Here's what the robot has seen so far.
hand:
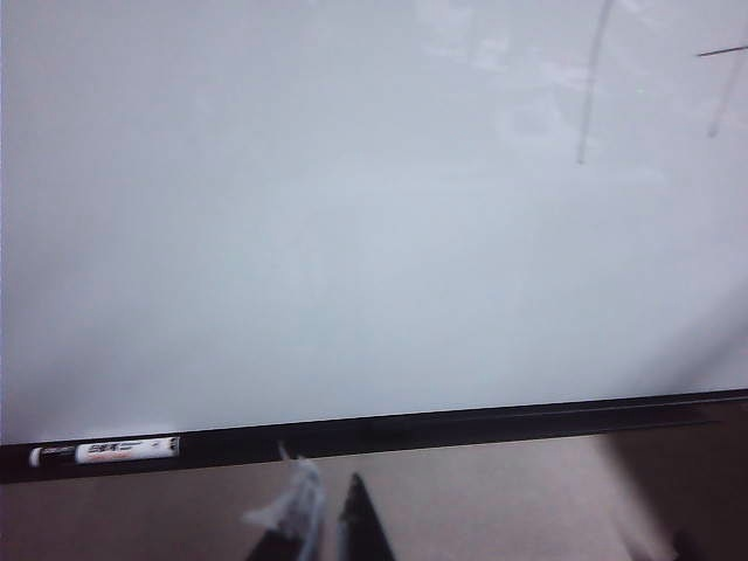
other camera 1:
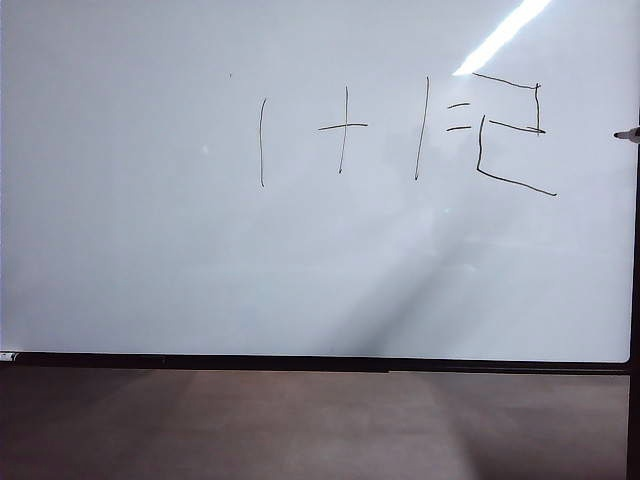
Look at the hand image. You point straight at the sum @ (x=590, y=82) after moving 14 cm to the right and 2 cm up.
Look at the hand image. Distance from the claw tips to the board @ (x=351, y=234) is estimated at 29 cm.
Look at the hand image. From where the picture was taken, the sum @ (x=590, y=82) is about 35 cm away.
